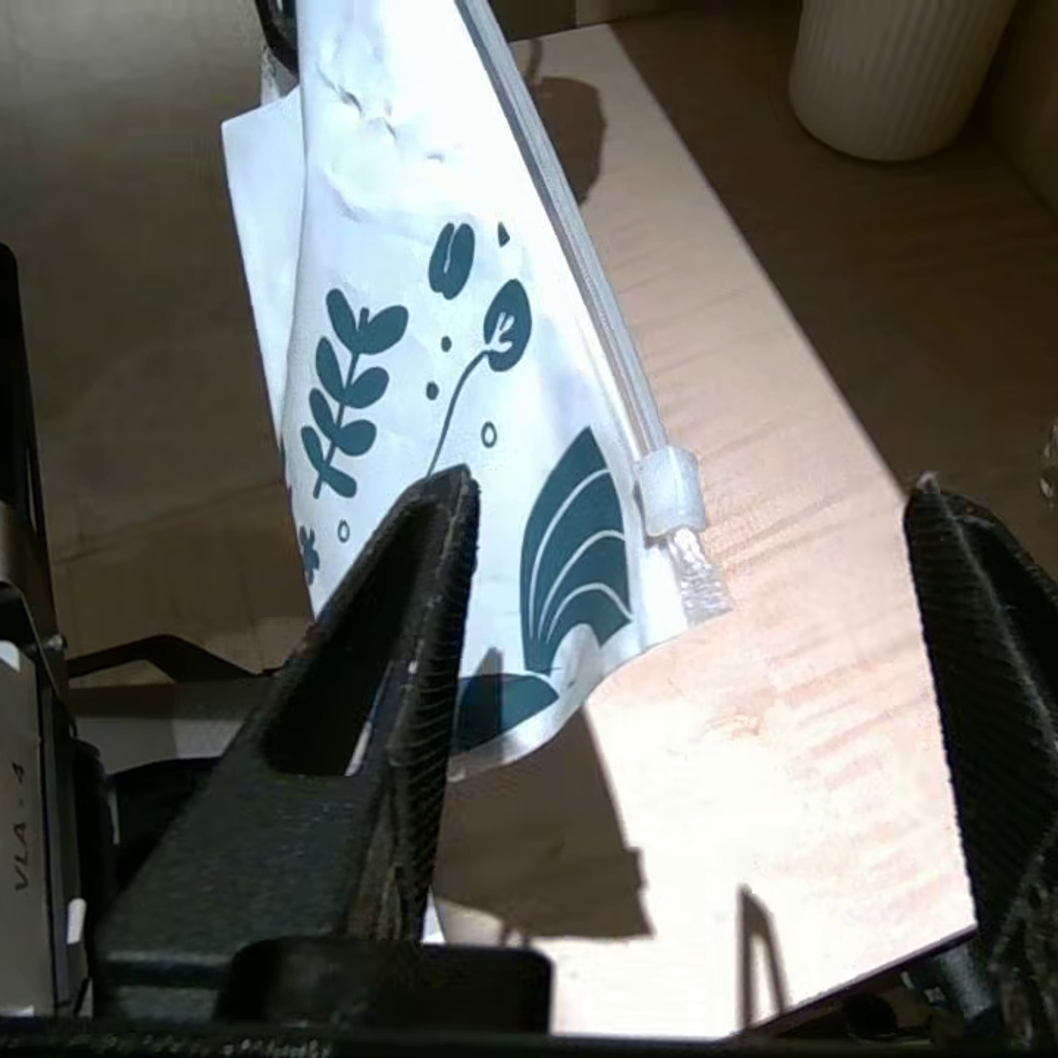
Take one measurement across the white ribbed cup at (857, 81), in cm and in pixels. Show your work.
Actual size ≈ 9.2 cm
Opposite edges: (789, 81), (983, 81)
Size in pixels = 983 - 789 = 194 px
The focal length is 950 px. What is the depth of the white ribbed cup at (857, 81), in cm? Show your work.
Depth = focal length · actual size / size in pixels = 950 · 9.2 / 194 = 45.1 cm
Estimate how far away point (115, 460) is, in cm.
144.1
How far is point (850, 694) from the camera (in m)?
0.33
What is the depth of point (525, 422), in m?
0.16
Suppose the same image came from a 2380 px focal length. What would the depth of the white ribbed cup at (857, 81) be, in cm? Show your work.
Depth = focal length · actual size / size in pixels = 2380 · 9.2 / 194 = 112.9 cm
